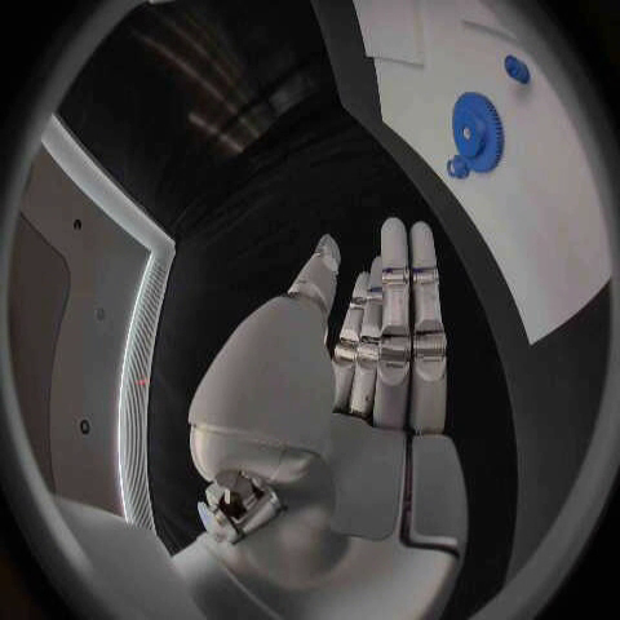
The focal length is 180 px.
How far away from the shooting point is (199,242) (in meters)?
1.28

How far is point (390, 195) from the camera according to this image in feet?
2.09

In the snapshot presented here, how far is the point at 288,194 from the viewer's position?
91.8cm

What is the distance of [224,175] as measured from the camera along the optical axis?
1115 millimetres

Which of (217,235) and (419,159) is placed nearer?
(419,159)

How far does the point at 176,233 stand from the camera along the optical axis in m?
1.49

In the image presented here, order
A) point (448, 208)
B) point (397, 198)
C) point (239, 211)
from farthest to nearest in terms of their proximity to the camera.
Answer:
1. point (239, 211)
2. point (397, 198)
3. point (448, 208)

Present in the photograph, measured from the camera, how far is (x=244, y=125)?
0.85 meters

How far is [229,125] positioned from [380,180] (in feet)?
3.23

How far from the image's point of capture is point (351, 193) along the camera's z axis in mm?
743

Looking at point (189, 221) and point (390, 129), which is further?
point (189, 221)

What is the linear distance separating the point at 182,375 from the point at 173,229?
1.25 meters

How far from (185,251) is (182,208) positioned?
328mm

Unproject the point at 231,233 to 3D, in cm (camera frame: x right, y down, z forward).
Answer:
(-53.4, -41.7, 107.3)

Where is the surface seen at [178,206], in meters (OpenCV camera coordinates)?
(-1.224, -0.776, 1.253)

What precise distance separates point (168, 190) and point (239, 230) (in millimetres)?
898

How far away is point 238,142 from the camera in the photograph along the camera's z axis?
3.078 ft
